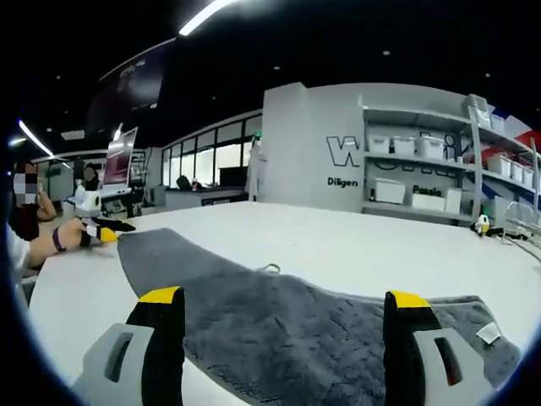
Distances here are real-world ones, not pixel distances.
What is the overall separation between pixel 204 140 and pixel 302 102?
3.479m

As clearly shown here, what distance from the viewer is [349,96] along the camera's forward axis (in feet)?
7.349

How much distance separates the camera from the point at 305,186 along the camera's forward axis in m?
2.760

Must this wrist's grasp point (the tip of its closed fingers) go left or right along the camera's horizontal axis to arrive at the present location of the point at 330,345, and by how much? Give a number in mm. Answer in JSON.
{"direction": "right", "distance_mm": 35}

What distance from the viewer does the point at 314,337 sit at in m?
0.138

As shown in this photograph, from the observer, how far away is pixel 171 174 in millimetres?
6052

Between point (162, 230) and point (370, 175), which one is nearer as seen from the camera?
point (162, 230)

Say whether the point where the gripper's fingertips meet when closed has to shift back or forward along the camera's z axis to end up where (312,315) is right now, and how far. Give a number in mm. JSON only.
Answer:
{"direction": "forward", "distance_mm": 43}

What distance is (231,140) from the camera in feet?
13.790

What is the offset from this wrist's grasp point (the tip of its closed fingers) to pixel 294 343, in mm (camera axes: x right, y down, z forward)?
(1, 64, 2)

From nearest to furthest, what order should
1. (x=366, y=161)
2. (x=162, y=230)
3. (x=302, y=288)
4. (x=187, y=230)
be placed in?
(x=302, y=288), (x=162, y=230), (x=187, y=230), (x=366, y=161)

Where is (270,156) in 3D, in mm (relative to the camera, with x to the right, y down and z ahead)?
(-178, -912, 2896)

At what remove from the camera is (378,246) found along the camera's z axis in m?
0.408

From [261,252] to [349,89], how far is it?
297.2 cm

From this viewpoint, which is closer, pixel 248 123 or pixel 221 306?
pixel 221 306

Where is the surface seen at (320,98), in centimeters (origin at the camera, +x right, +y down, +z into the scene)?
(65.5, -185.4, 246.9)

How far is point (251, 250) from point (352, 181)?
239.1cm

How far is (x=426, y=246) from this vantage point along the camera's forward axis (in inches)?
14.93

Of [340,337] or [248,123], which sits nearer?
[340,337]

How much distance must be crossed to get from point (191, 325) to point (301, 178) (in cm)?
272.1

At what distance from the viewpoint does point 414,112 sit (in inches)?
53.19

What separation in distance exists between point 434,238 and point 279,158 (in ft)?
8.646

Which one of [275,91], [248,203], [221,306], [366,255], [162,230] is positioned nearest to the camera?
[221,306]

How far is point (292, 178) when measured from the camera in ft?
9.222

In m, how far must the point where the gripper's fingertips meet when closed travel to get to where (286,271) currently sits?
0.170

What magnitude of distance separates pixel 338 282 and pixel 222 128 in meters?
4.993

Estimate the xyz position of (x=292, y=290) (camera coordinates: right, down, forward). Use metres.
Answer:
(0.014, 0.101, 0.213)
